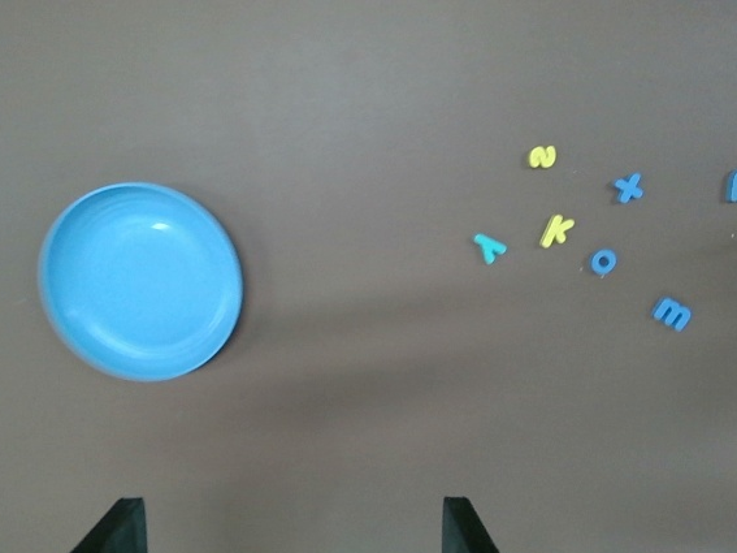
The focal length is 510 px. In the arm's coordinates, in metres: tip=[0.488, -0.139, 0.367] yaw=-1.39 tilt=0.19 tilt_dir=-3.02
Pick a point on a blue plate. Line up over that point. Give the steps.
Blue plate: pixel (139, 276)
Where the gripper would land: (321, 280)
Error right in the image ~ -0.183 m
Error up in the image ~ 0.009 m
Image right, in the arm's axes = (cos(yaw), sin(yaw)) = (cos(-1.39), sin(-1.39)) = (0.180, -0.984)
Image up, in the arm's axes = (-sin(yaw), cos(yaw)) = (0.984, 0.180)
Move = error right * image right + error up * image up = -0.183 * (0.180, -0.984) + 0.009 * (0.984, 0.180) = (-0.024, 0.182) m
New position = tip + move = (0.488, -0.139) + (-0.024, 0.182) = (0.464, 0.043) m
Length of the move = sqrt((-0.024)**2 + 0.182**2) = 0.184 m
Lined up already (within 0.02 m)? 0.184 >= 0.02, so no
